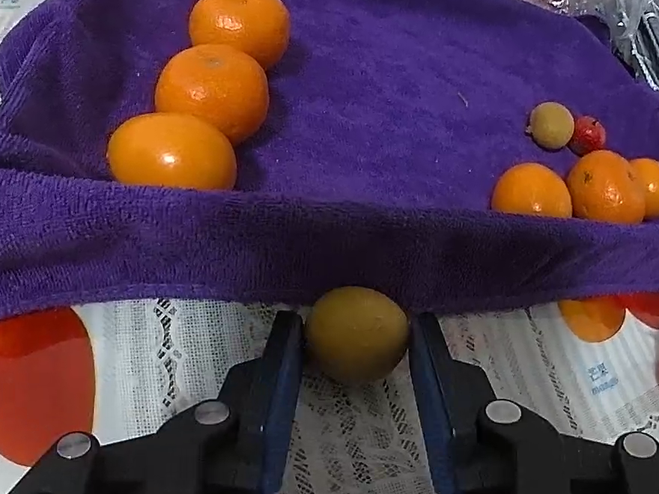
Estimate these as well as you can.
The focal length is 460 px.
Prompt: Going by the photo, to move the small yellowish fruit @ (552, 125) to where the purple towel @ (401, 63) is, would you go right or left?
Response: left

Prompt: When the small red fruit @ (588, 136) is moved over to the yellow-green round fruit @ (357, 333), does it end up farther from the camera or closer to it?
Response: closer

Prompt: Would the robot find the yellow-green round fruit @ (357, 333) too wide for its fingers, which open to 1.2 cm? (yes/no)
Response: yes

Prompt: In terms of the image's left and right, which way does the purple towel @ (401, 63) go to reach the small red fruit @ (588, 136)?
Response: right

